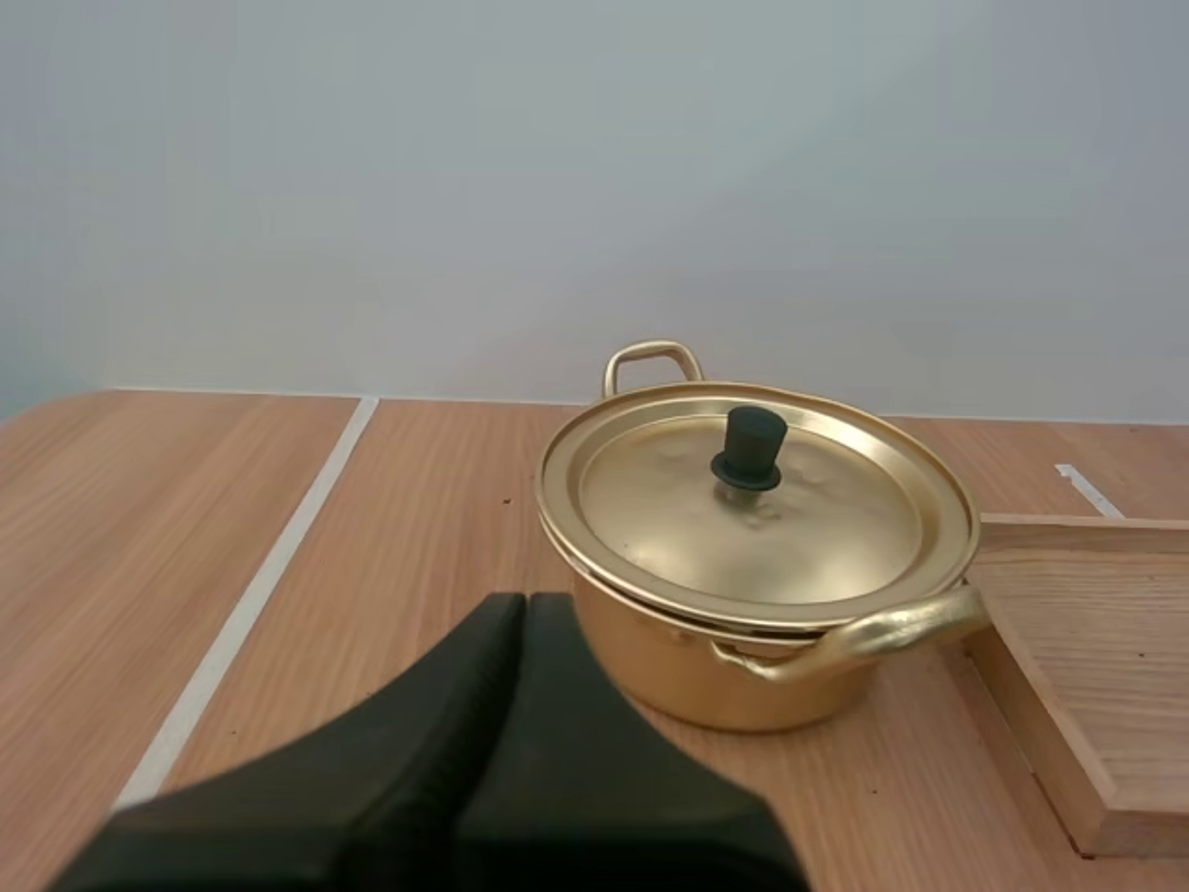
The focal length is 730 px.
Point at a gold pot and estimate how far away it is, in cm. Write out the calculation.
Position in the image: (762, 539)
Opposite edges: (538, 478), (961, 635)
Size in the image = √((961 - 538)² + (635 - 478)²) = 451 px
Physical size ≈ 15.8 cm
Distance = focal length · physical size / size in the image = 730 · 15.8 / 451 = 25.6 cm
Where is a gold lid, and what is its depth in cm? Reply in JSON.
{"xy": [864, 528], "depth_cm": 26.3}
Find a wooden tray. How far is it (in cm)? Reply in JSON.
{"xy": [1084, 658], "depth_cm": 29.6}
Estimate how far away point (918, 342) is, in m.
0.470
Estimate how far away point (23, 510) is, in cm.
36.8
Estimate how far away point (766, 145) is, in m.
0.409
